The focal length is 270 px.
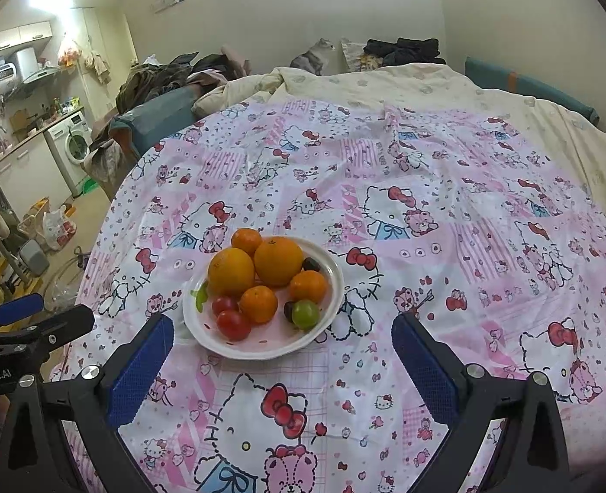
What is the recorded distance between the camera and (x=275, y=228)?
412 mm

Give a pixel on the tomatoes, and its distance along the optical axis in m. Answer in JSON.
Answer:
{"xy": [232, 325], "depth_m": 0.277}

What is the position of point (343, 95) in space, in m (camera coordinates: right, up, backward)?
(0.157, 0.552, -0.868)

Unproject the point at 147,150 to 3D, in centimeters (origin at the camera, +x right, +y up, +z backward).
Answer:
(-37.1, 23.1, -53.4)

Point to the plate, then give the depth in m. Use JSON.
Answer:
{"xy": [327, 264], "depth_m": 0.341}

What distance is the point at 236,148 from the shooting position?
0.62 m

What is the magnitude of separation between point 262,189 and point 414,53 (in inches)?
54.90

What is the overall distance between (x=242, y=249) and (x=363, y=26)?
162.3cm

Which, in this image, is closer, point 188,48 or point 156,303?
point 156,303

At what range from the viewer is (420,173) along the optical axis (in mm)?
461

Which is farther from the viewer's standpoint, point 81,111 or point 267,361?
point 81,111

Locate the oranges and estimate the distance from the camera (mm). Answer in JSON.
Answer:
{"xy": [277, 261], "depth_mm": 324}

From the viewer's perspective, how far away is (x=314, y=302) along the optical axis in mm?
303

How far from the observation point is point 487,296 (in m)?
0.27

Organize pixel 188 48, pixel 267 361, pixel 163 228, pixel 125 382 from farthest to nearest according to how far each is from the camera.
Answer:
pixel 188 48 → pixel 163 228 → pixel 267 361 → pixel 125 382

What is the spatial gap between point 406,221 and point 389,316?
0.539 ft

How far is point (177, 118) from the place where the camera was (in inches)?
26.60

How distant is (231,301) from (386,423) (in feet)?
0.71

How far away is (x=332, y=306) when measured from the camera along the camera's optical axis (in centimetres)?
28.9

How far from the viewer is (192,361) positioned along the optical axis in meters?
0.27
